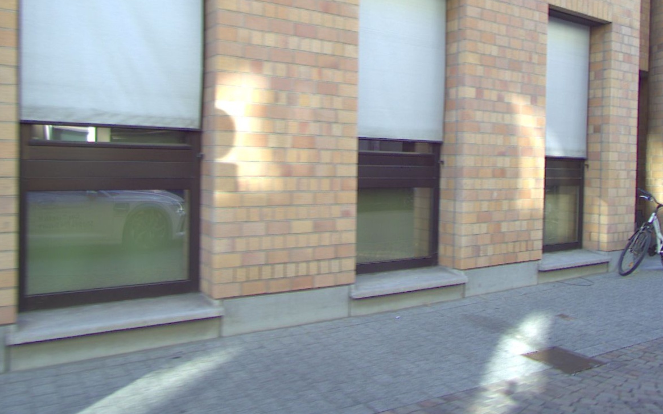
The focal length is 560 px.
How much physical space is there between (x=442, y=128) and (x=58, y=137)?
412 cm

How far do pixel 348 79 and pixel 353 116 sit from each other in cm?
35

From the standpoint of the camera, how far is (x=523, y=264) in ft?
23.4

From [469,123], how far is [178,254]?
347 centimetres

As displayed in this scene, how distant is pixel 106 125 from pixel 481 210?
4.26m

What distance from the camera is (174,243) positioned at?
5137 millimetres

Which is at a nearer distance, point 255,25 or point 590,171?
point 255,25

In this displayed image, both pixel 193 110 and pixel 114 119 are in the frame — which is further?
pixel 193 110

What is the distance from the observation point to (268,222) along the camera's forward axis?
196 inches

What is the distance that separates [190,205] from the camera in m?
4.86

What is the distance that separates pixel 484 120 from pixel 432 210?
1.17 m

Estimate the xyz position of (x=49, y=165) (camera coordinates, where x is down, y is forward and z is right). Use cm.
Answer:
(-31, 430, -221)

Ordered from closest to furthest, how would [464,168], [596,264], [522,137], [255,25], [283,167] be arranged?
1. [255,25]
2. [283,167]
3. [464,168]
4. [522,137]
5. [596,264]

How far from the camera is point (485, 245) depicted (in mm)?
6676

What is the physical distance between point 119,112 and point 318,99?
5.85ft

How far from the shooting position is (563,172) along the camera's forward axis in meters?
8.04

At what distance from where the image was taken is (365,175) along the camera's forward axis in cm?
596

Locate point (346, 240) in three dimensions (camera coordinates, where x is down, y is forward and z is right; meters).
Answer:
(0.31, 5.49, 0.14)

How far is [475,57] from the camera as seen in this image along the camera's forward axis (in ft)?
20.8

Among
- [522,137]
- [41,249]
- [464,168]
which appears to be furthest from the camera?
[522,137]

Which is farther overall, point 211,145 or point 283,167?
point 283,167

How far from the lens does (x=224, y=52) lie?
4655 mm

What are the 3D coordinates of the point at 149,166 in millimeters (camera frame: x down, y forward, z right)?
(-330, 4743, -1565)
